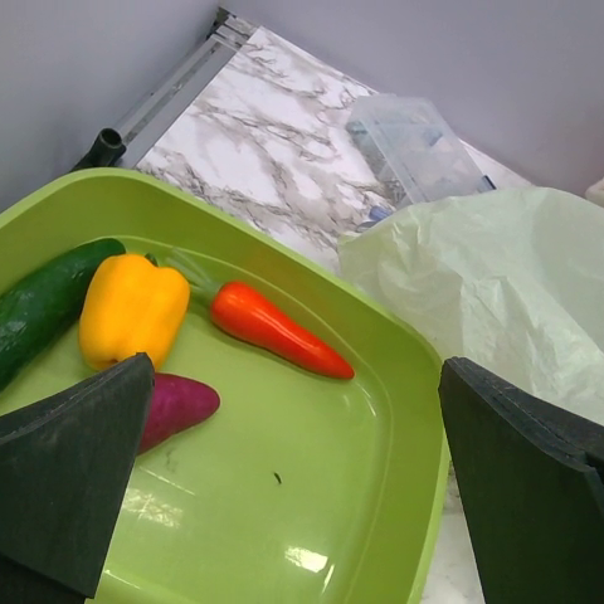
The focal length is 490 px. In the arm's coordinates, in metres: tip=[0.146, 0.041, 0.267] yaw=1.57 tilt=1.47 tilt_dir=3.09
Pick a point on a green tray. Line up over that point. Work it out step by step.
Green tray: at (210, 531)
Spot straight below the gripper: (175, 518)
Error right in the picture ~ 0.026 m
Error up in the picture ~ -0.008 m
Picture right, in the arm's axes = (cos(yaw), sin(yaw)) = (cos(1.57), sin(1.57)) = (0.001, 1.000)
Picture up, in the arm's axes = (-sin(yaw), cos(yaw)) = (-1.000, 0.001)
Move = error right * picture right + error up * picture up = 0.026 * (0.001, 1.000) + (-0.008) * (-1.000, 0.001) = (0.008, 0.026) m
Target = tip + move = (0.146, 0.041) + (0.008, 0.026) = (0.154, 0.067) m
Distance to move = sqrt(0.008**2 + 0.026**2) = 0.027 m
Lined up before moving (within 0.02 m)? 0.027 >= 0.02, so no
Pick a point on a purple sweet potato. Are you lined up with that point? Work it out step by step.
Purple sweet potato: at (183, 402)
Spot straight below the gripper: (175, 518)
Error right in the picture ~ -0.011 m
Error up in the picture ~ 0.071 m
Picture right, in the arm's axes = (cos(yaw), sin(yaw)) = (cos(1.57), sin(1.57)) = (0.001, 1.000)
Picture up, in the arm's axes = (-sin(yaw), cos(yaw)) = (-1.000, 0.001)
Move = error right * picture right + error up * picture up = -0.011 * (0.001, 1.000) + 0.071 * (-1.000, 0.001) = (-0.071, -0.011) m
Target = tip + move = (0.146, 0.041) + (-0.071, -0.011) = (0.075, 0.030) m
Distance to move = sqrt((-0.071)**2 + (-0.011)**2) = 0.072 m
Lined up (within 0.02 m)? 0.072 >= 0.02, so no
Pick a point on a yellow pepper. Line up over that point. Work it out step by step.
Yellow pepper: at (135, 305)
Spot straight below the gripper: (175, 518)
Error right in the picture ~ -0.056 m
Error up in the picture ~ 0.124 m
Picture right, in the arm's axes = (cos(yaw), sin(yaw)) = (cos(1.57), sin(1.57)) = (0.001, 1.000)
Picture up, in the arm's axes = (-sin(yaw), cos(yaw)) = (-1.000, 0.001)
Move = error right * picture right + error up * picture up = -0.056 * (0.001, 1.000) + 0.124 * (-1.000, 0.001) = (-0.124, -0.056) m
Target = tip + move = (0.146, 0.041) + (-0.124, -0.056) = (0.022, -0.015) m
Distance to move = sqrt((-0.124)**2 + (-0.056)**2) = 0.136 m
Lined up before moving (within 0.02 m)? 0.136 >= 0.02, so no
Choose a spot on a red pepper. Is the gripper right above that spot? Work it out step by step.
Red pepper: at (242, 311)
Spot straight below the gripper: (175, 518)
Error right in the picture ~ 0.026 m
Error up in the picture ~ 0.158 m
Picture right, in the arm's axes = (cos(yaw), sin(yaw)) = (cos(1.57), sin(1.57)) = (0.001, 1.000)
Picture up, in the arm's axes = (-sin(yaw), cos(yaw)) = (-1.000, 0.001)
Move = error right * picture right + error up * picture up = 0.026 * (0.001, 1.000) + 0.158 * (-1.000, 0.001) = (-0.158, 0.026) m
Target = tip + move = (0.146, 0.041) + (-0.158, 0.026) = (-0.012, 0.067) m
Distance to move = sqrt((-0.158)**2 + 0.026**2) = 0.160 m
Lined up (within 0.02 m)? 0.160 >= 0.02, so no
